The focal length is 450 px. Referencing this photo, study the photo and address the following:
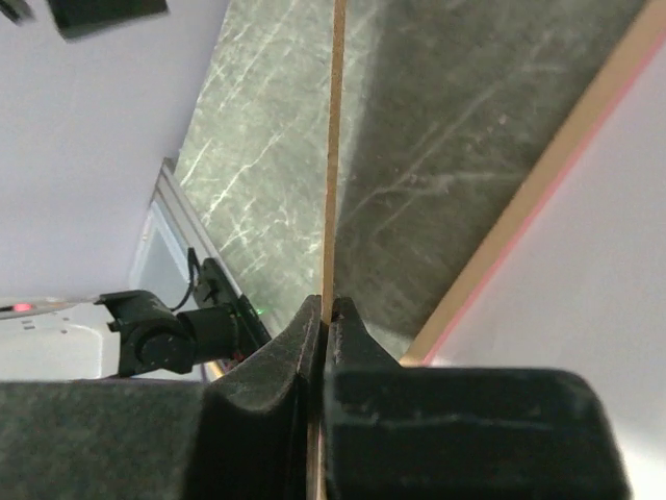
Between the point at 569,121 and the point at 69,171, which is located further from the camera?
the point at 69,171

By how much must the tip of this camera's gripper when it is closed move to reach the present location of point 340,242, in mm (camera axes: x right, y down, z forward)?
(8, -25, 275)

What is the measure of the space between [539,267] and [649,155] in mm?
89

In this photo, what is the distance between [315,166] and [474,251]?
189 millimetres

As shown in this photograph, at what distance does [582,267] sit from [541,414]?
10.89 inches

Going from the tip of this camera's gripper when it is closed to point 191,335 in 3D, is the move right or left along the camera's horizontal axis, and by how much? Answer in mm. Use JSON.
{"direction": "left", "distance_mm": 152}

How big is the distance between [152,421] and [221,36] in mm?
617

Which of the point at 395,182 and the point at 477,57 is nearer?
the point at 477,57

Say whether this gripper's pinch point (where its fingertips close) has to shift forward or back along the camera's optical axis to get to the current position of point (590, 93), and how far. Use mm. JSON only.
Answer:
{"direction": "forward", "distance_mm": 97}

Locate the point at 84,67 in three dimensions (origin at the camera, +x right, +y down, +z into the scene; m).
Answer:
(-0.295, -0.217, 0.542)

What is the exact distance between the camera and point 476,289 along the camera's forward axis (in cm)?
30.7

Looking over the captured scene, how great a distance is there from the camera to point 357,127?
0.404 m

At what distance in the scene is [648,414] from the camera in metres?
0.247

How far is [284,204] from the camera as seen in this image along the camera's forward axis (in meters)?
0.486

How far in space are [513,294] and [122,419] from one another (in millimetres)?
305

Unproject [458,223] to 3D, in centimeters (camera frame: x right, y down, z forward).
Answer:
(9.3, -2.0, 33.2)

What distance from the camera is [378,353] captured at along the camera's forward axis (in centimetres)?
9.3

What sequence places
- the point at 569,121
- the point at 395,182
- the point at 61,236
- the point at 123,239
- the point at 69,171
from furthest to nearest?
1. the point at 123,239
2. the point at 61,236
3. the point at 69,171
4. the point at 395,182
5. the point at 569,121

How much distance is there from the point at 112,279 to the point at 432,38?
67.7 centimetres

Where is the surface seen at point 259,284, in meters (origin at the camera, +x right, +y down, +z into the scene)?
(-0.084, 0.040, 0.524)

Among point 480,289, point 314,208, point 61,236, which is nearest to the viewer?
point 480,289

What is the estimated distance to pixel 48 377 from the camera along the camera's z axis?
0.404 meters

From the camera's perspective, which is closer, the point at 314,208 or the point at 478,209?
the point at 478,209

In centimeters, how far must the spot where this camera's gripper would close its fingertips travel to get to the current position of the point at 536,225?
19.8

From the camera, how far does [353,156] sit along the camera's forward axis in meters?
0.408

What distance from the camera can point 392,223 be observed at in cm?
37.8

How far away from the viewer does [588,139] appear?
10.10 inches
